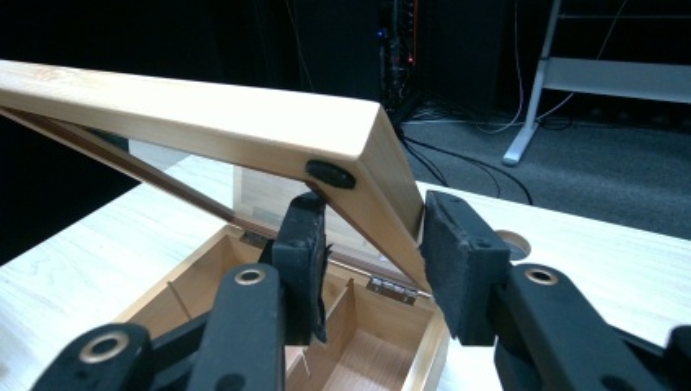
**whats closer to the camera the spot at (577, 178) or the spot at (162, 342)**
spot at (162, 342)

**Which is closer to where the photo was taken from, the spot at (26, 193) or the spot at (212, 364)?**
spot at (212, 364)

**Report the point-to-point distance between the spot at (577, 178) and the spot at (611, 70). Answer in metres. Digits only.**
0.53

**Calculate the distance from the spot at (212, 364) to the spot at (162, 342). Answer in metres. Digits only.**
0.02

